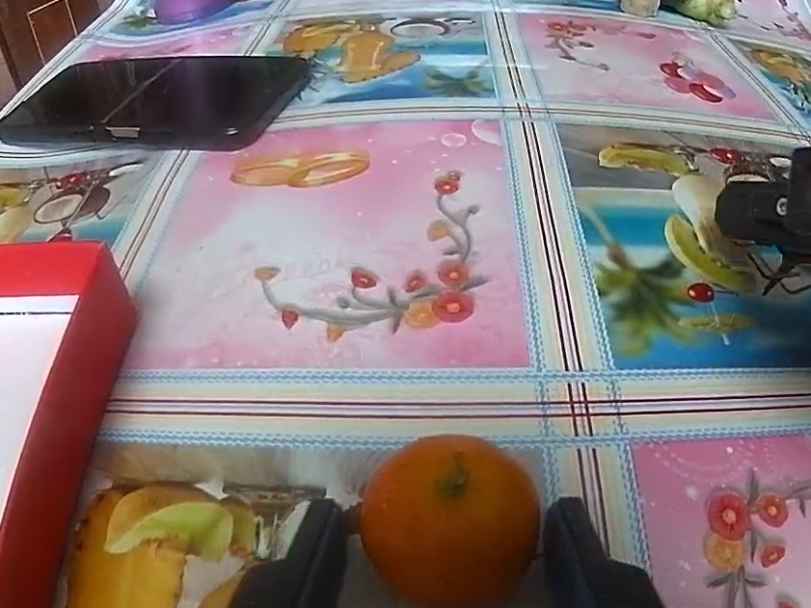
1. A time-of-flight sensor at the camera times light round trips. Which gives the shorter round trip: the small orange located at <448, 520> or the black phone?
the small orange
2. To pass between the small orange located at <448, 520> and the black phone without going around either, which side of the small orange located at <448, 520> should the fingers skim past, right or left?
left
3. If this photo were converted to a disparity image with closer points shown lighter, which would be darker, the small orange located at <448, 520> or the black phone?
the black phone
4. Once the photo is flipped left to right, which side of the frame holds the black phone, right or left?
right
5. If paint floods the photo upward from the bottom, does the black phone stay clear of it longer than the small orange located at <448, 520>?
yes
